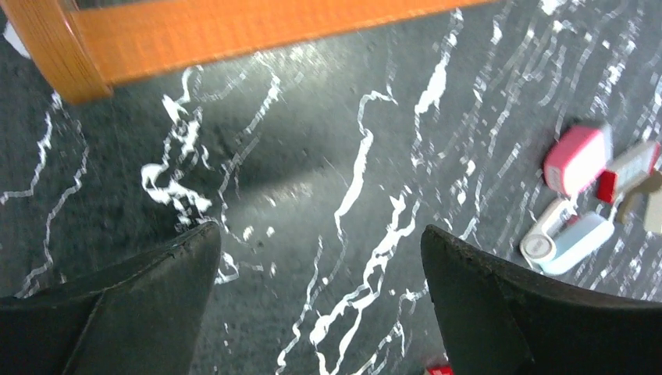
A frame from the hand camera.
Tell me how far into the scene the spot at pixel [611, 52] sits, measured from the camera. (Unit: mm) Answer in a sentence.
It's 257 mm away.
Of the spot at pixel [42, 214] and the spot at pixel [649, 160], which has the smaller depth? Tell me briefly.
the spot at pixel [42, 214]
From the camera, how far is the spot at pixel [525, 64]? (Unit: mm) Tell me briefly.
217 mm.
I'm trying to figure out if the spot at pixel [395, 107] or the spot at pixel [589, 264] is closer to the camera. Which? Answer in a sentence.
The spot at pixel [395, 107] is nearer the lens.
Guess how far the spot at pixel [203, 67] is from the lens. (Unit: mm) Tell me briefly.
About 133 mm from the camera.
